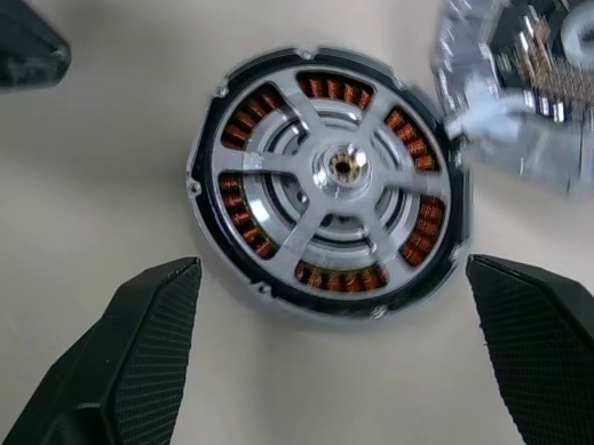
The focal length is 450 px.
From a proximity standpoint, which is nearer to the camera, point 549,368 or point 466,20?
point 549,368

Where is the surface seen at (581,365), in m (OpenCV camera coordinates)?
(0.041, 0.021, 0.066)

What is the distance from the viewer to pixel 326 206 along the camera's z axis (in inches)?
5.54

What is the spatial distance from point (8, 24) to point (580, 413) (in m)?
0.121

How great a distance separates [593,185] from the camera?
13.4 cm

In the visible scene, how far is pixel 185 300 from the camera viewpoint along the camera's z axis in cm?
9.0

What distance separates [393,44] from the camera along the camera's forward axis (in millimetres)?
192

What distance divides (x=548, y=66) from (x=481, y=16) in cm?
2.7

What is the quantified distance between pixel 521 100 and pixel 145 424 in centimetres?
13.9

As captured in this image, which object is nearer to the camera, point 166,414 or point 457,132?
point 166,414

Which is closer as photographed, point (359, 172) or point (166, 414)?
point (166, 414)

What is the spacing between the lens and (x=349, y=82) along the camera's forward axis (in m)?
0.155

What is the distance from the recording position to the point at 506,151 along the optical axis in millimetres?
147

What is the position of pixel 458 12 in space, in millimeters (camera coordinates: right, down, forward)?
(53, -69, 149)

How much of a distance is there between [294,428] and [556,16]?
0.487 ft

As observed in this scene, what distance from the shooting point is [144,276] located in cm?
8.4

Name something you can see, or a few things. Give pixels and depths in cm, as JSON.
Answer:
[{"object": "motor housing", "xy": [326, 183], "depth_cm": 14.3}]

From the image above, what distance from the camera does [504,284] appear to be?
0.289 feet
